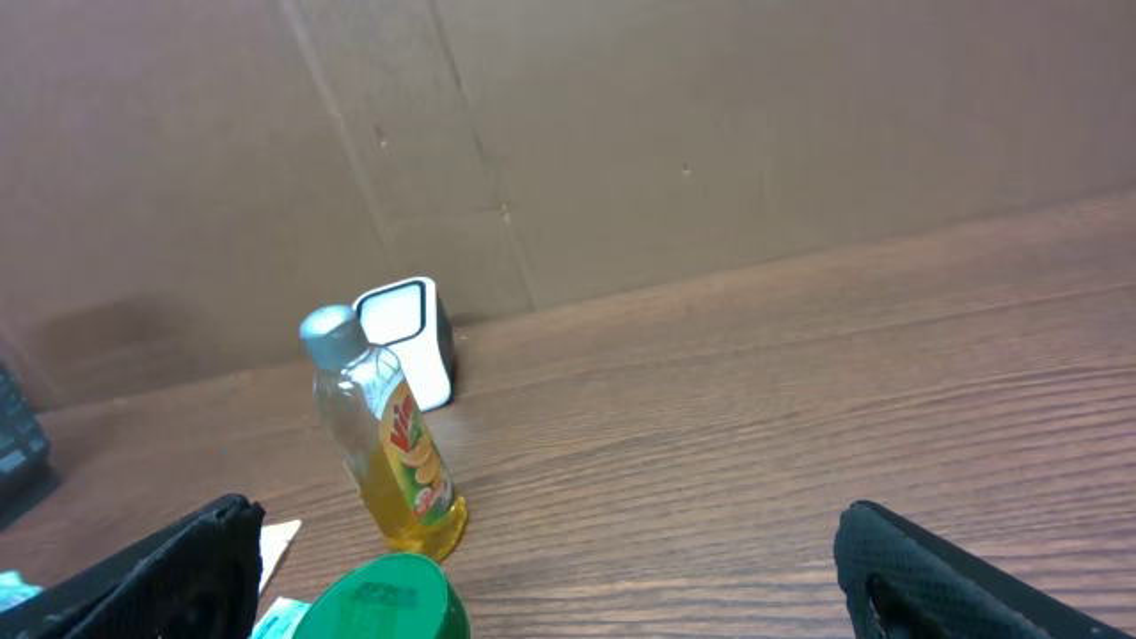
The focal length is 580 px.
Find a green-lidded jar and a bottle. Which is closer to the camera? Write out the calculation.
Green-lidded jar: at (393, 602), depth ≈ 22.6 cm
Bottle: at (373, 419), depth ≈ 31.5 cm
Depths: 22.6 < 31.5
Closer to the camera: green-lidded jar
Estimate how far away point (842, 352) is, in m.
0.428
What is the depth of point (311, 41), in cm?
55.8
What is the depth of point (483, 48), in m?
0.542
